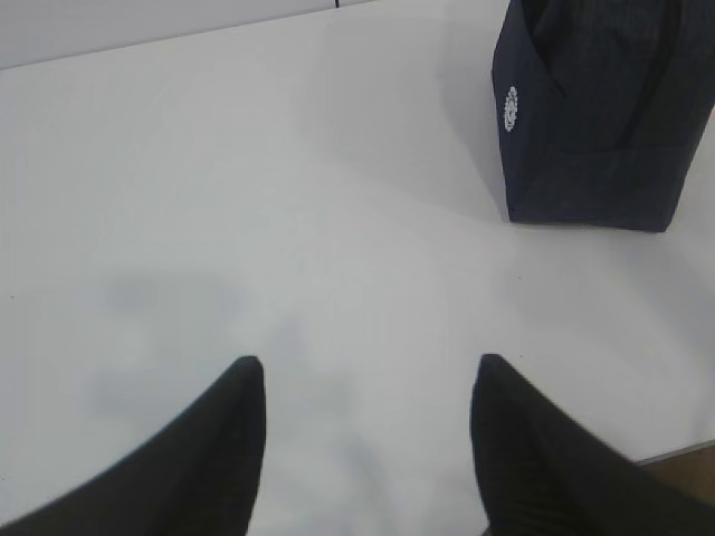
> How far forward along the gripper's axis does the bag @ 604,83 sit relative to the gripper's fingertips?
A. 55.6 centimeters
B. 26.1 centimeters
B. 26.1 centimeters
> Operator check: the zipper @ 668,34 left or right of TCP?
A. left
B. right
B. right
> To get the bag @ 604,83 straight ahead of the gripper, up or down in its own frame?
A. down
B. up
B. up
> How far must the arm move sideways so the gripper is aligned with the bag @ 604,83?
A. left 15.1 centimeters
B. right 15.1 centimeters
B. right 15.1 centimeters
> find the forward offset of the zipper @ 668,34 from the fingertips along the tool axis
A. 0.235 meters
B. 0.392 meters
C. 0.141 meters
A. 0.235 meters
